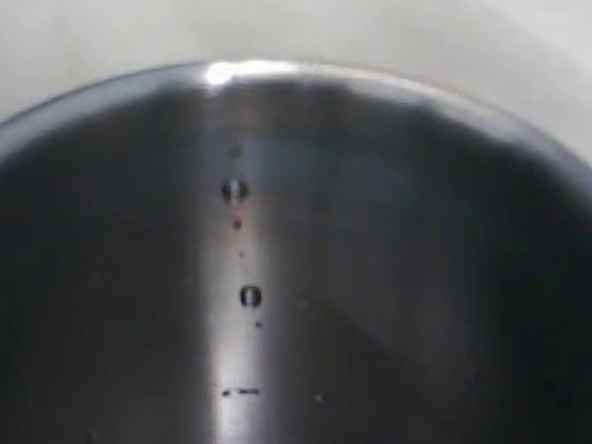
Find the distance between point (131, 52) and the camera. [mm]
286 millimetres from the camera.
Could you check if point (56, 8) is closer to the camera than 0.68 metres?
Yes.
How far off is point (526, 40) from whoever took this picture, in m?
Depth: 0.285 metres.
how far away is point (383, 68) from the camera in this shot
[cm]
27.3 centimetres or so.
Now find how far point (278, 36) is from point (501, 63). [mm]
Straight line: 72 millimetres.
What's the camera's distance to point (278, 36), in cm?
Around 29.2 centimetres.
